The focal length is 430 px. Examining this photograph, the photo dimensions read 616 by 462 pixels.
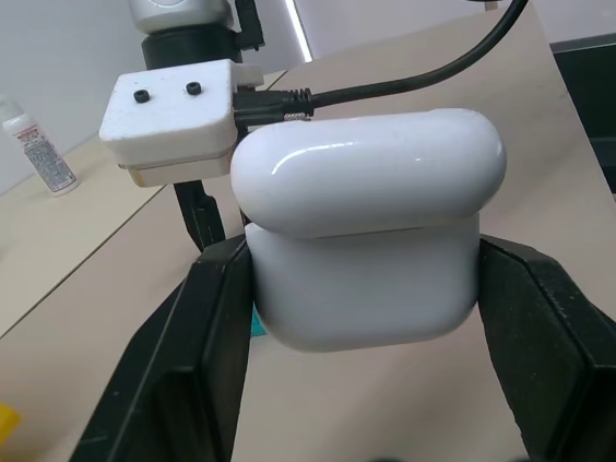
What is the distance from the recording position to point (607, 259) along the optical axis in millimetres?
179

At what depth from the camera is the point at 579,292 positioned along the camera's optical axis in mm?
67

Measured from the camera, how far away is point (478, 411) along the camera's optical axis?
14.0 cm

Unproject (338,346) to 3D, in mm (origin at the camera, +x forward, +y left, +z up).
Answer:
(92, -6, -25)

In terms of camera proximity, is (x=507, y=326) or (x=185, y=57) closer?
(x=507, y=326)

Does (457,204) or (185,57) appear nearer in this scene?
(457,204)

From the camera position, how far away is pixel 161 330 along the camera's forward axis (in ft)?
0.219

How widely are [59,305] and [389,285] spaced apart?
1.025 feet

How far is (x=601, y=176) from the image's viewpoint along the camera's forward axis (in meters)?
0.227

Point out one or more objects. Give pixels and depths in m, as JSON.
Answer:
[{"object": "white case", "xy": [366, 237], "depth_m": 0.084}]

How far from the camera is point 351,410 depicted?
159 mm

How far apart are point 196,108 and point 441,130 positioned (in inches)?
4.48

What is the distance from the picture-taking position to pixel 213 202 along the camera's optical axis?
264mm

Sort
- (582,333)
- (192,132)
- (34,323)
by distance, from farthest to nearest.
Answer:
(34,323) > (192,132) > (582,333)

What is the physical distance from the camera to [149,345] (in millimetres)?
65

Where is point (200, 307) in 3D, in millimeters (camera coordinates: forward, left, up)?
(69, 17, -12)

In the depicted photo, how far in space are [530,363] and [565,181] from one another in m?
0.203

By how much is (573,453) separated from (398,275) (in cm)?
4.1
